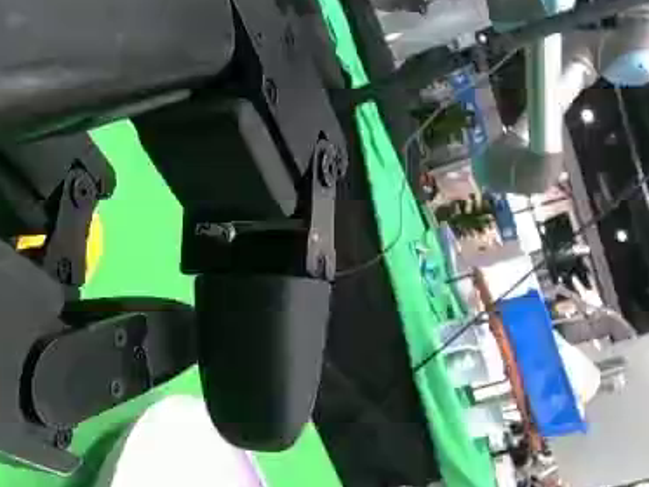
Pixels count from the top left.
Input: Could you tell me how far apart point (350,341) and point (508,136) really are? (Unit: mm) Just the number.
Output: 893
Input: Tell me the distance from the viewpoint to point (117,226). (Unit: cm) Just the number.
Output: 38.5
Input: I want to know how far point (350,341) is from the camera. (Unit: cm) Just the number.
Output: 104.9
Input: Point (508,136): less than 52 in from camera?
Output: Nope.
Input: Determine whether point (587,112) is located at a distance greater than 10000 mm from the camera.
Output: Nope.
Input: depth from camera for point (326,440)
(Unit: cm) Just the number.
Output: 109.5
